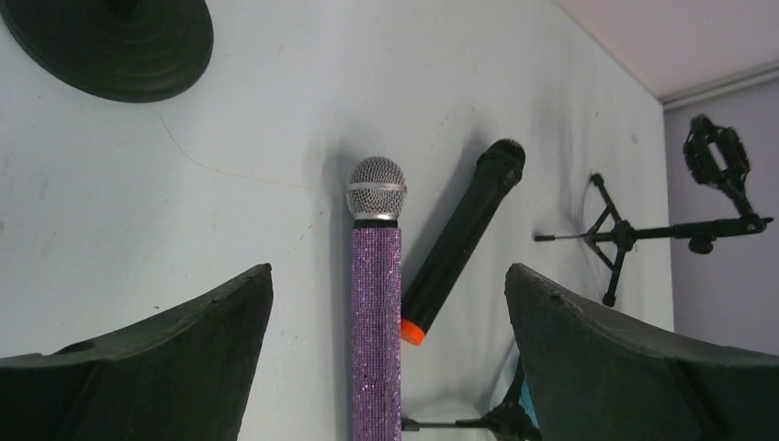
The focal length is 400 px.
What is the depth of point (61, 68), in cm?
22.4
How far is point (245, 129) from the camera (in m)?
0.292
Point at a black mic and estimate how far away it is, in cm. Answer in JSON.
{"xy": [502, 161], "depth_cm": 40.9}
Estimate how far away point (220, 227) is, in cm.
27.4
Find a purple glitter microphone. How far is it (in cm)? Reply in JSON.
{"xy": [377, 183], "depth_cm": 30.5}
